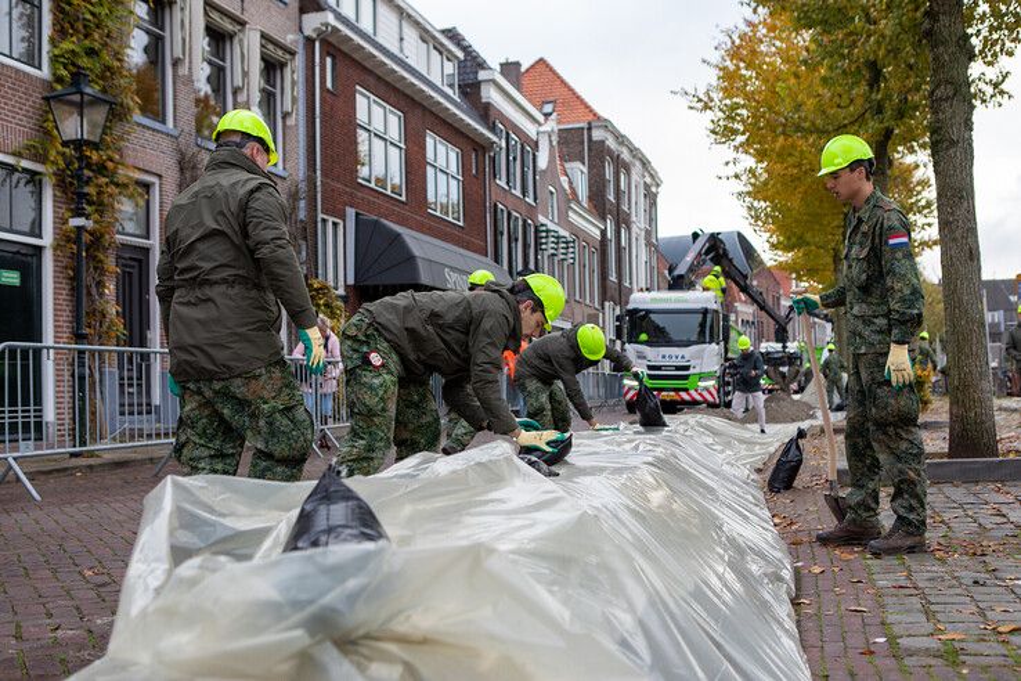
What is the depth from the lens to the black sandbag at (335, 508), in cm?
217.8
